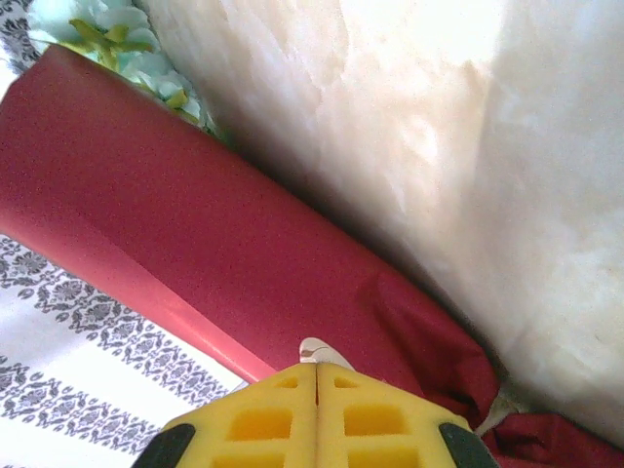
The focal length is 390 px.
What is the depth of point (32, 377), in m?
0.49
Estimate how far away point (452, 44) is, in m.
0.09
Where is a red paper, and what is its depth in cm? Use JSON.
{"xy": [118, 189], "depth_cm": 16.5}
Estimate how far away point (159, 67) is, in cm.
26.2
